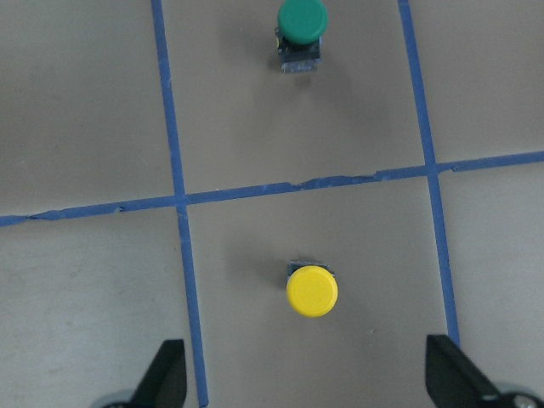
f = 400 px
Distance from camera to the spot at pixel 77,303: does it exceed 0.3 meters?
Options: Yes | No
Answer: Yes
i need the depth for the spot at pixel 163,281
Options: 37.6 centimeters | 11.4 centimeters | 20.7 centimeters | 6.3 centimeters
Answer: 37.6 centimeters
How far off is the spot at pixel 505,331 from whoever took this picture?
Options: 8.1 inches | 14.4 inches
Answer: 14.4 inches
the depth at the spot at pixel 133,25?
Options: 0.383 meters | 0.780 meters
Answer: 0.383 meters
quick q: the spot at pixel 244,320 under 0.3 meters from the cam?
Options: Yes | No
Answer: No
